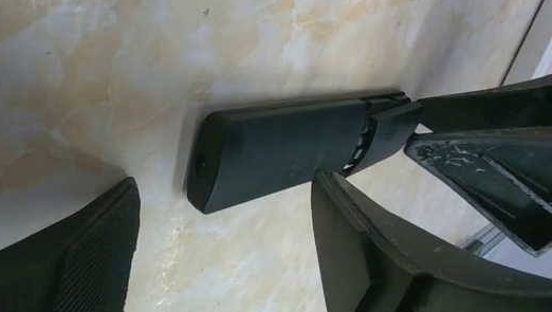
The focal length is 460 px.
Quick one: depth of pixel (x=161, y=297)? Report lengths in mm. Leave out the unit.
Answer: 188
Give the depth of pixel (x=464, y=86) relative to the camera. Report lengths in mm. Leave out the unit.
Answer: 350
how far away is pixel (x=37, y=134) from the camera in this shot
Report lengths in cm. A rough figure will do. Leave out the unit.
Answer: 12
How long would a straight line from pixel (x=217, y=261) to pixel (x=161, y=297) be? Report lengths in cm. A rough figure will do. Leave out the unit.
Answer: 3
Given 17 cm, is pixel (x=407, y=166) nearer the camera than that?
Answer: no
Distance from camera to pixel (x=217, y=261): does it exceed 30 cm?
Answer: no
